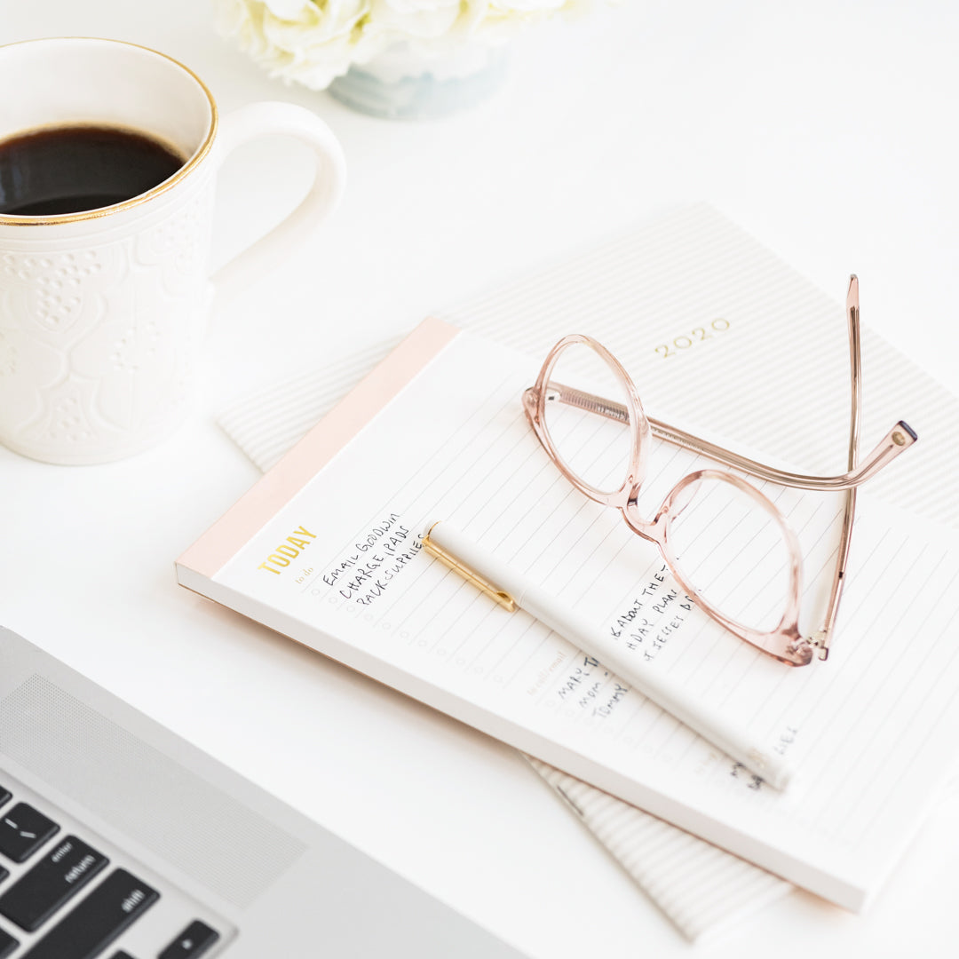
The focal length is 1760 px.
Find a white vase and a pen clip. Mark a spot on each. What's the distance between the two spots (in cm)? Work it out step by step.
White vase: at (422, 82), depth ≈ 72.0 cm
Pen clip: at (469, 574), depth ≈ 54.1 cm
Gap in the image plane ≈ 19.2 cm
Depth gap = 72.0 - 54.1 = 17.9 cm
Straight-line distance = √(gap in the image plane² + depth gap²) = √(19.2² + 17.9²) = 26.2 cm
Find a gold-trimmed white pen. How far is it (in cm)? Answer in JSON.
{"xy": [598, 646], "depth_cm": 52.0}
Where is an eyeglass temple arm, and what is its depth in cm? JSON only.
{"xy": [852, 457], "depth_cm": 58.3}
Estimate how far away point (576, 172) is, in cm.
71.8
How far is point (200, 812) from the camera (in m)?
0.50
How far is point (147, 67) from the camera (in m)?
0.57
